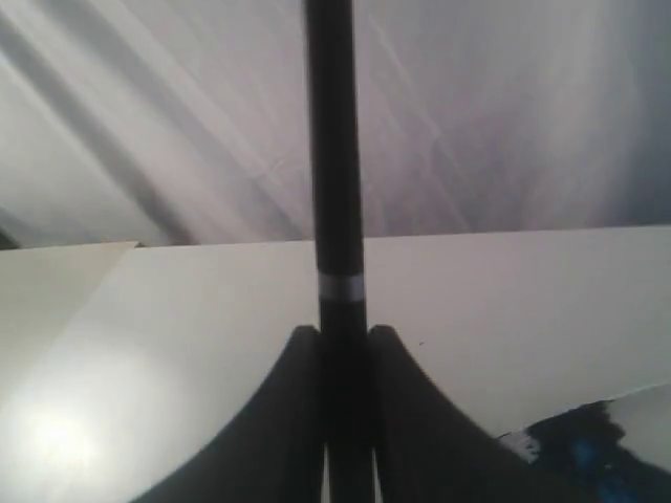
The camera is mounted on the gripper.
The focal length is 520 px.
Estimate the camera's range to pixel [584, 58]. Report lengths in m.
about 0.468 meters

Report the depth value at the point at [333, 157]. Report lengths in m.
about 0.100 meters

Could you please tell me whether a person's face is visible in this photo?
No, there is no face visible in the photo.

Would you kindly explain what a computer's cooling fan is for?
It moves air through the computer to keep its parts from overheating.

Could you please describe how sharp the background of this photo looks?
Soft and somewhat blurry

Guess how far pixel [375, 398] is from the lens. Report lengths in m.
about 0.098 meters

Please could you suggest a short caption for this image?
Dark vertical rod above a pale surface

